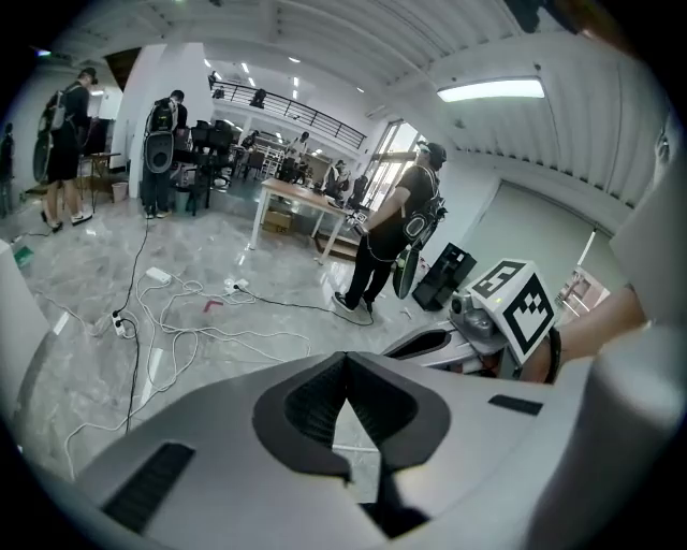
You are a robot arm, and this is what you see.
camera-to-surface at (216, 193) distance: 2.02 meters
the surface at (449, 271) range from camera: 2.16 meters
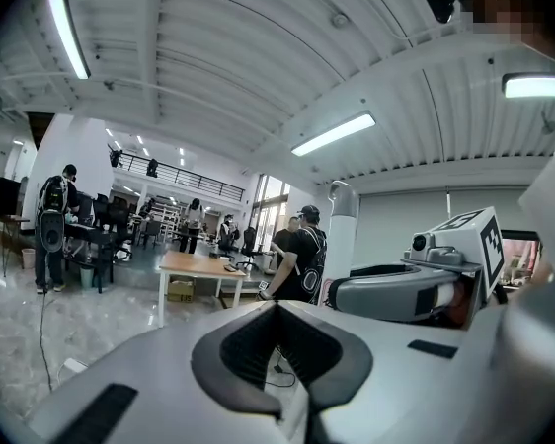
camera-to-surface at (181, 280) distance: 2.06 meters
the surface at (385, 192) range from camera: 2.65 meters
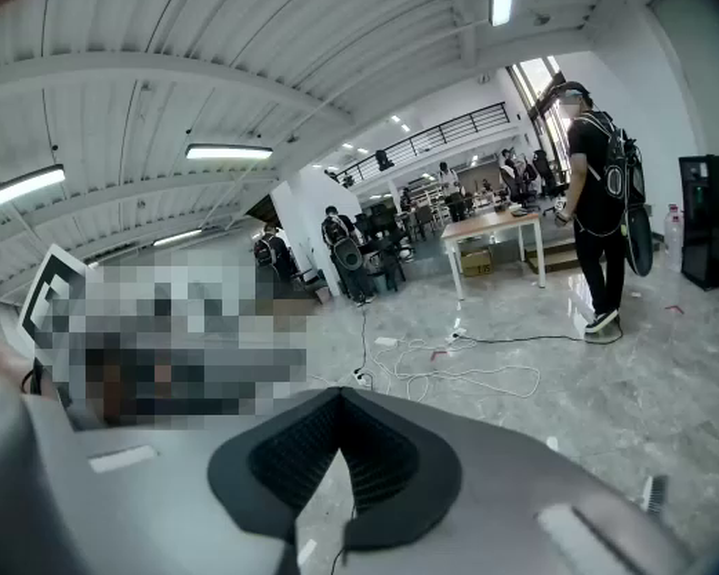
camera-to-surface at (307, 378) distance: 1.92 meters
the surface at (191, 229) range from camera: 3.73 meters
